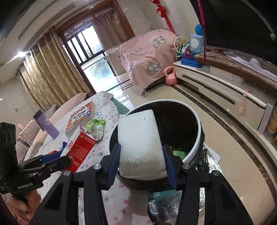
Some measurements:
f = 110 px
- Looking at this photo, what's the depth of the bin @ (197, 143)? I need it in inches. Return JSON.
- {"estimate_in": 5.7}
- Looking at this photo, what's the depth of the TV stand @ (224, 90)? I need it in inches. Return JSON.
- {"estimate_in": 22.1}
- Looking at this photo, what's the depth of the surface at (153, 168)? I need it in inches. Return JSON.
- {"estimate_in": 3.6}
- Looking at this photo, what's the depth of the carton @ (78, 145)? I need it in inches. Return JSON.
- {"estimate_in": 5.9}
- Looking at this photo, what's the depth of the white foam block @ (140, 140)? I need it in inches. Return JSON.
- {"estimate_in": 4.3}
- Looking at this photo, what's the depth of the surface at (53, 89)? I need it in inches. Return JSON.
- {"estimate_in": 70.4}
